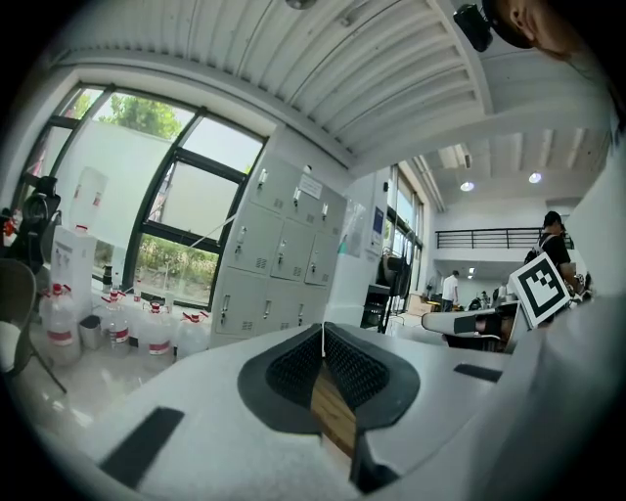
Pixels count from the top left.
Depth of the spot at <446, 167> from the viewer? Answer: It's about 3.731m away.
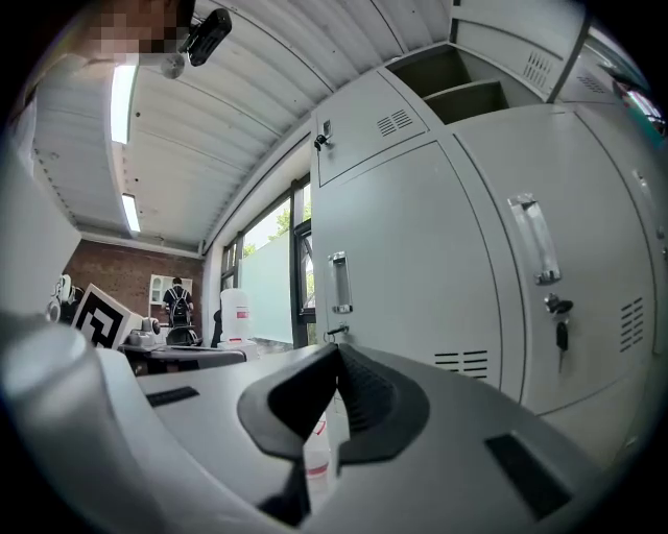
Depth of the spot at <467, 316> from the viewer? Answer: It's about 0.152m away.
